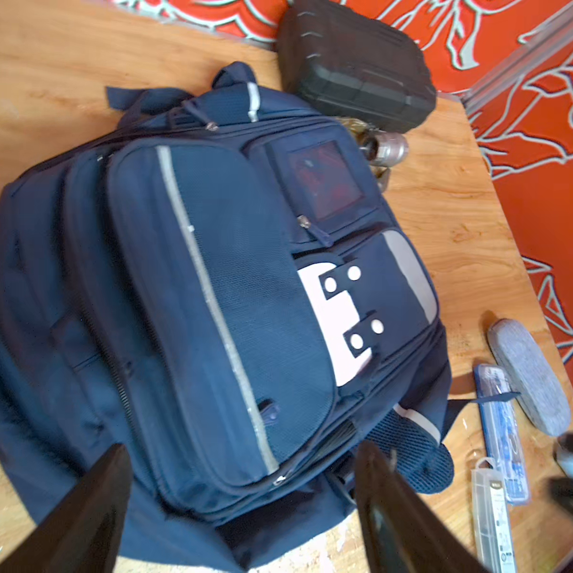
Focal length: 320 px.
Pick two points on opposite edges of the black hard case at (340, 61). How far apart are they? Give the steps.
Actual span ~ 25.3 cm
Edges: (278, 35), (435, 103)
Span in the image = sqrt((435 - 278)**2 + (103 - 35)**2) = 171 px
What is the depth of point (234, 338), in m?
0.234
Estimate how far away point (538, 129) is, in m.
0.629
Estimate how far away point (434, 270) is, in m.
0.484
